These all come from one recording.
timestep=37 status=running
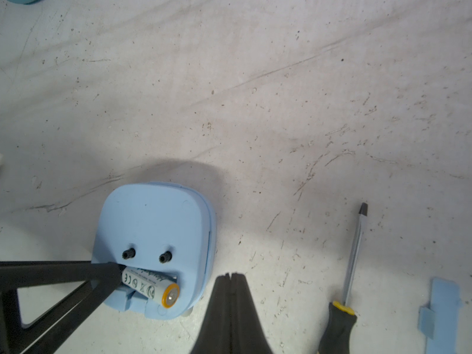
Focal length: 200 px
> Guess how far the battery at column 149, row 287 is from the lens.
5.4 inches
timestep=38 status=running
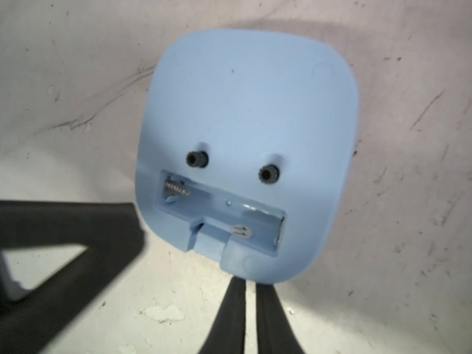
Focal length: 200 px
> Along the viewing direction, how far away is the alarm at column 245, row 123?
2.9 inches
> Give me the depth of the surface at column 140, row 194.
3.8 inches
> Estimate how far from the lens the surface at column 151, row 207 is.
3.7 inches
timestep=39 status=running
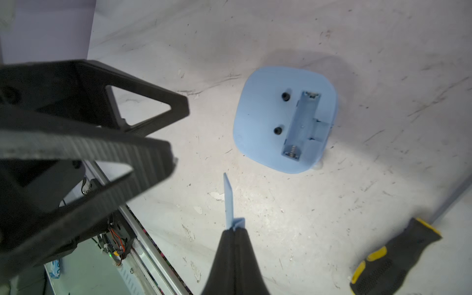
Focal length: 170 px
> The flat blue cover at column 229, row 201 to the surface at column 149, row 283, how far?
14.5 inches
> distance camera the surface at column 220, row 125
9.2 inches
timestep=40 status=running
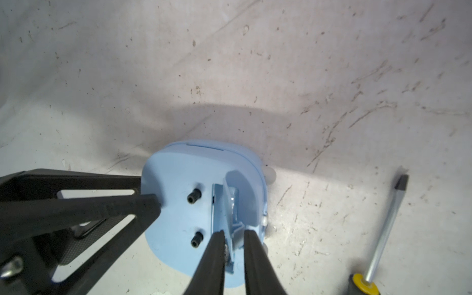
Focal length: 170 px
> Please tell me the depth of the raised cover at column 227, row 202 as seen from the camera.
3.8 inches
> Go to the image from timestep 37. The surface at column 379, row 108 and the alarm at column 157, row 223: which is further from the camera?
the surface at column 379, row 108
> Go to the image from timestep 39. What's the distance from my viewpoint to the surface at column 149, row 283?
13.2 inches
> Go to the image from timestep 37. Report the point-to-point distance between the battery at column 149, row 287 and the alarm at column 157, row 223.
1.6 inches
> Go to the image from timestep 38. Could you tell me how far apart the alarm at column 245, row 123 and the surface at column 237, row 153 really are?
0.4 inches
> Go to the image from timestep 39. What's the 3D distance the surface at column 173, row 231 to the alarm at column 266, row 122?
9.8 inches
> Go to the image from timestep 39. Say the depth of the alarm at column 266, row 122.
6.4 inches
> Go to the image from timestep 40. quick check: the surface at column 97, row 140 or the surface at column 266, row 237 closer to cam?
the surface at column 266, row 237
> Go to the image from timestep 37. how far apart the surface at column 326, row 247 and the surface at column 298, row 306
1.9 inches
